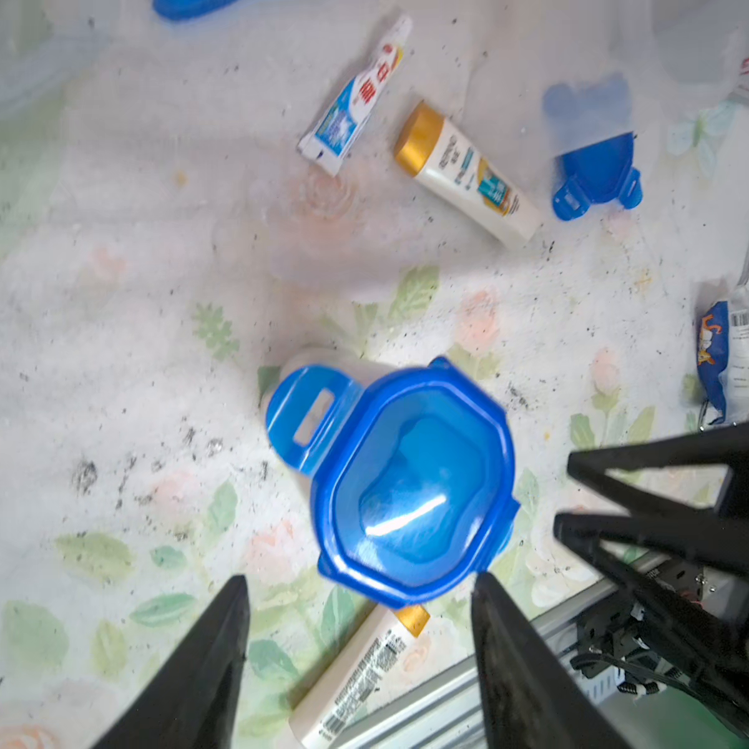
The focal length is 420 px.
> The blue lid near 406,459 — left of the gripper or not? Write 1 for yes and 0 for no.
0
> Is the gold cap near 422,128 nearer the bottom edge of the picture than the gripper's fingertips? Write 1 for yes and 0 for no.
0
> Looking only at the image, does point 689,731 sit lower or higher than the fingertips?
lower
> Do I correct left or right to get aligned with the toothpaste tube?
left
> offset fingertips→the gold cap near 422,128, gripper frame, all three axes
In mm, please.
right by 38; up by 92; forward by 251
